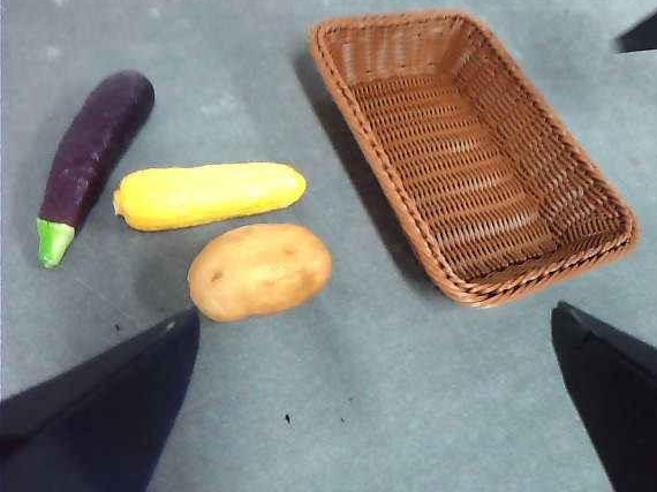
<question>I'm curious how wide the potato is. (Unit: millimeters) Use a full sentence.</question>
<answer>Width-wise, the potato comes in at 59 mm.</answer>
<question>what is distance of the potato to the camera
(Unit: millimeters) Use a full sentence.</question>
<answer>The camera is separated from the potato by 327 mm.</answer>
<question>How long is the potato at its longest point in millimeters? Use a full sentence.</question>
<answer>Taking its longest dimension, the potato measures about 93 mm.</answer>
